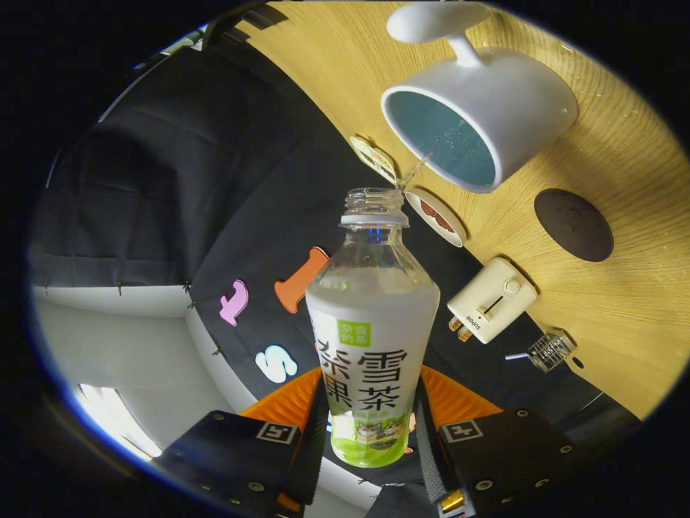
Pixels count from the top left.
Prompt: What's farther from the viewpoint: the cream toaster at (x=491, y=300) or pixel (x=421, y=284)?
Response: cream toaster at (x=491, y=300)

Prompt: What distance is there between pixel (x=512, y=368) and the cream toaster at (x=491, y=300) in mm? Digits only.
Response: 458

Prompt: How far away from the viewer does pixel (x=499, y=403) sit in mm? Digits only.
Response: 530

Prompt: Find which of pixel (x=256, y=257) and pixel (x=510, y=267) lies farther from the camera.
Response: pixel (x=256, y=257)

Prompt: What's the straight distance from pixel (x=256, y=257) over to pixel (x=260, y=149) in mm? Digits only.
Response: 639

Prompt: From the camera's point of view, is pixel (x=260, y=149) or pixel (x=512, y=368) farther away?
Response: pixel (x=260, y=149)

